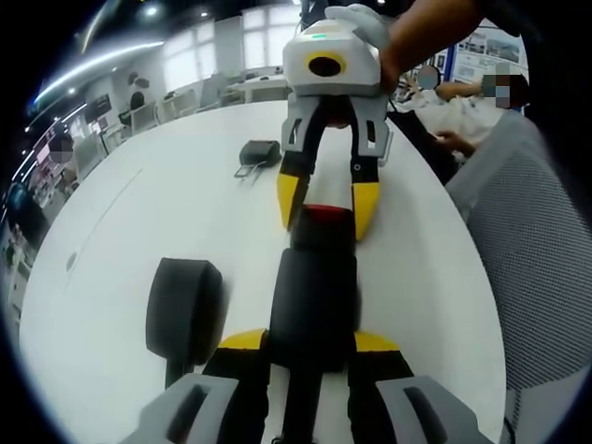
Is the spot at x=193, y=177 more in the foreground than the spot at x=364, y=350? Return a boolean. false
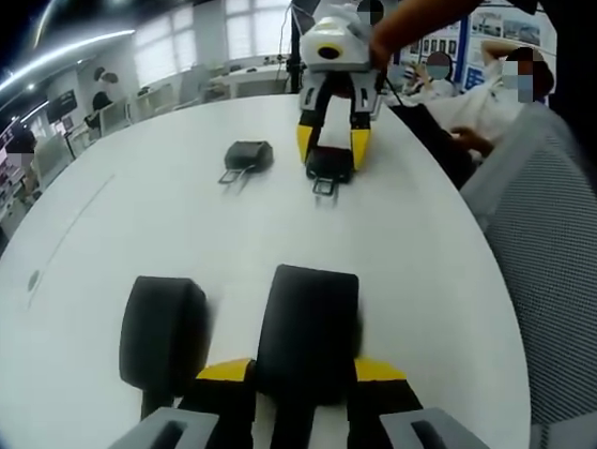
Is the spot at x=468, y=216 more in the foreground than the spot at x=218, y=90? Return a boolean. true
